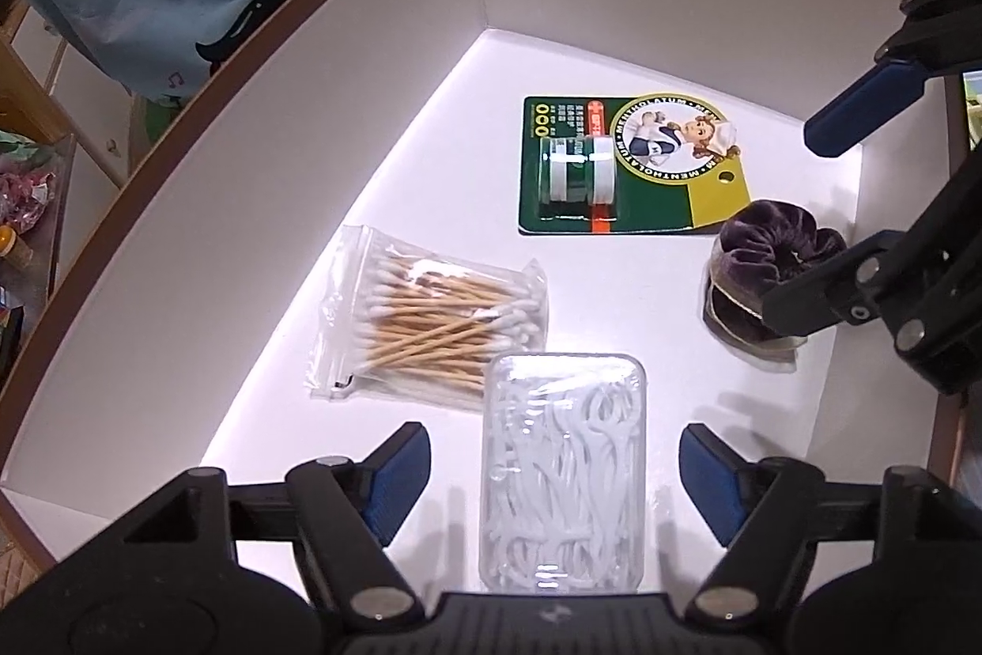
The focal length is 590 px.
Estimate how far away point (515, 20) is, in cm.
33.2
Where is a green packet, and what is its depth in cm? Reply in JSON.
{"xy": [655, 163], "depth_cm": 29.1}
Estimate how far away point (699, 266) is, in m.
0.267
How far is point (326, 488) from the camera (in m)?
0.088
